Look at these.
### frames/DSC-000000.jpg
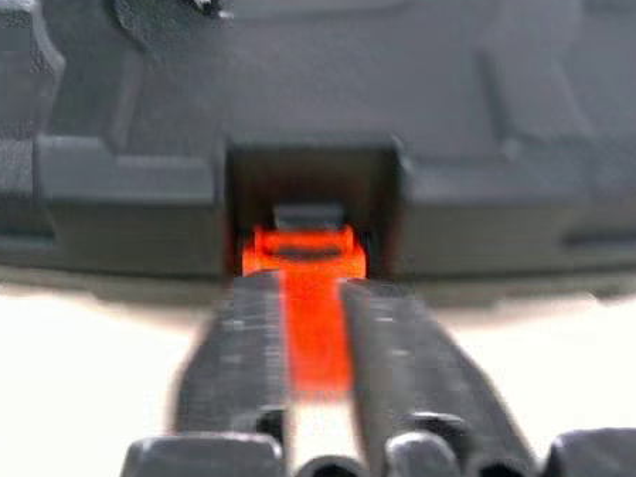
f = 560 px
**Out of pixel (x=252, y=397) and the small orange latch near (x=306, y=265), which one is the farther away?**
The small orange latch near (x=306, y=265).

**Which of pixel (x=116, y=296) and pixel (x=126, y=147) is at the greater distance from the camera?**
Pixel (x=116, y=296).

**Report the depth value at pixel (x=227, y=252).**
13.0 centimeters.

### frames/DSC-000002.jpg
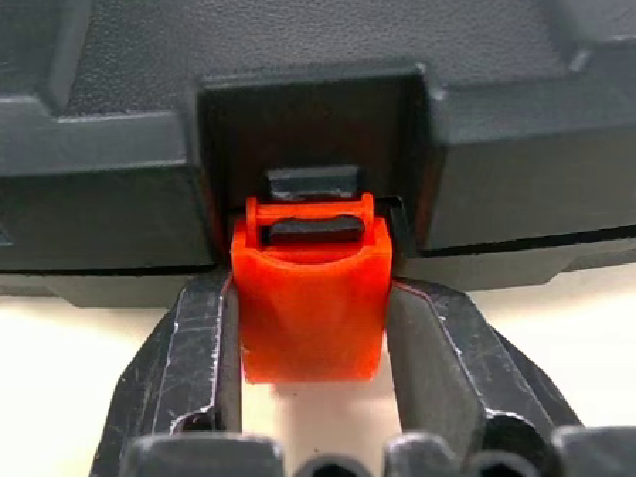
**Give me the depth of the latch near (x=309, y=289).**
9.4 centimeters.

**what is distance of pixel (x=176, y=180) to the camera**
8.4 centimeters.

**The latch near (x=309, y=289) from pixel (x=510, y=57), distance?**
4.7 centimeters.

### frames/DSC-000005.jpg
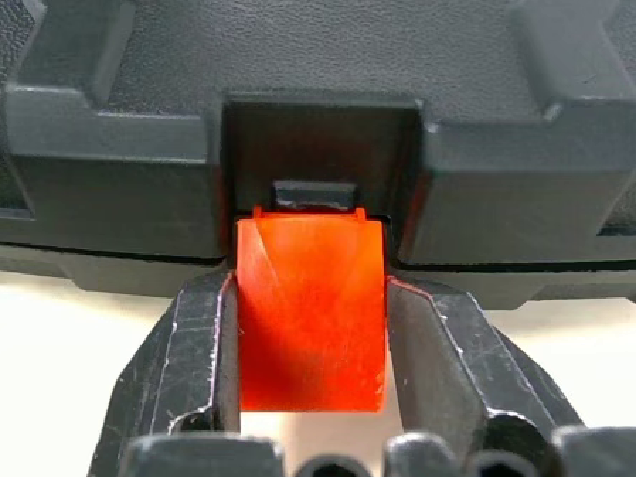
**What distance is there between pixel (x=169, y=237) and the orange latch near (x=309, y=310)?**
3.1 centimeters.

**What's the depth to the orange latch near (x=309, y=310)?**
9.9 centimeters.

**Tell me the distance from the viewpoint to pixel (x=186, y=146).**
9.3 centimeters.

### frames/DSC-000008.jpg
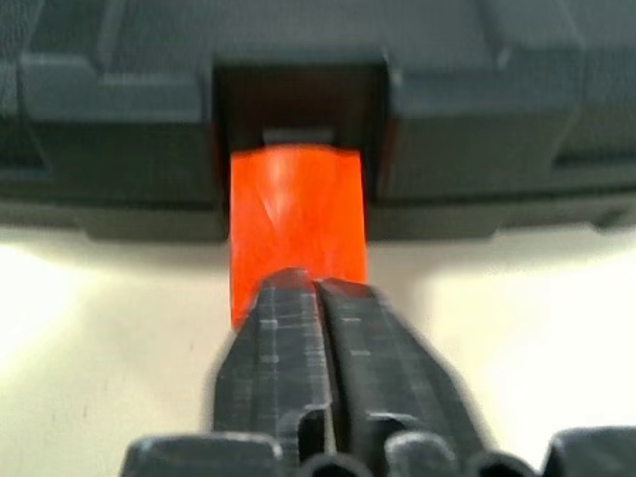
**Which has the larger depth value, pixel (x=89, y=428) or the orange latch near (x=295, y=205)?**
Pixel (x=89, y=428).

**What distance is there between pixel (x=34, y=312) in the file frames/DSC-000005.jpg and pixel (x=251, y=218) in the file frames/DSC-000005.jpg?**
7.1 centimeters.

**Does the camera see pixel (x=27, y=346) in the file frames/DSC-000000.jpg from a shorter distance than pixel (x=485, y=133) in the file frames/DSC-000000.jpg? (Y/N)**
N.

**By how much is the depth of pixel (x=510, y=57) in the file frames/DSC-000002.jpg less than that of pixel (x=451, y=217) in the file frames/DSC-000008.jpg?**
5.4 centimeters.

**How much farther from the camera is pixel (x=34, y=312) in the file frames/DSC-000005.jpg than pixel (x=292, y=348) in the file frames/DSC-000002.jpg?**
3.1 centimeters.

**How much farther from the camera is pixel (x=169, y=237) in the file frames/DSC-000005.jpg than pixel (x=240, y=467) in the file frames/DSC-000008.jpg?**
5.9 centimeters.

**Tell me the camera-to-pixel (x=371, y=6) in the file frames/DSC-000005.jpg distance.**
11.1 centimeters.

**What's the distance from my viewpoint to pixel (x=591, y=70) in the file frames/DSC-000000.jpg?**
13.5 centimeters.

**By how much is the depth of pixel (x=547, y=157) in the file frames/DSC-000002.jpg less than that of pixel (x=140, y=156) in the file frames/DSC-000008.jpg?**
2.9 centimeters.

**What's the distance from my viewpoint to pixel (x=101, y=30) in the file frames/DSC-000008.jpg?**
11.3 centimeters.

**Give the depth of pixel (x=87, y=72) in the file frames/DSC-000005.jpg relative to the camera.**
9.7 centimeters.

